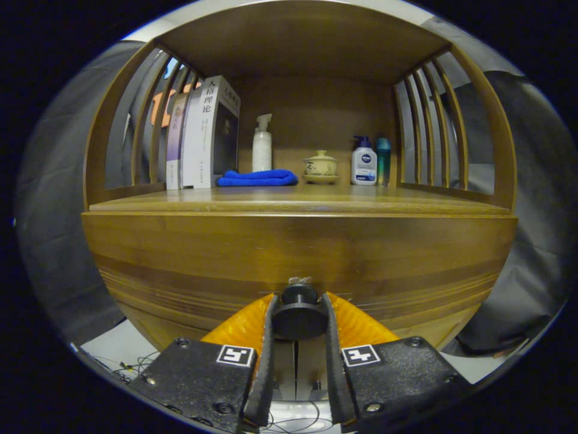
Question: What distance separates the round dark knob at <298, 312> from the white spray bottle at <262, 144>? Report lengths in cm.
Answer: Approximately 41.6 cm.

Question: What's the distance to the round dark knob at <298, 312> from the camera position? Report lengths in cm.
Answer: Depth: 10.1 cm.

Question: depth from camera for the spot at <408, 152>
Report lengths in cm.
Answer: I'd estimate 39.3 cm.

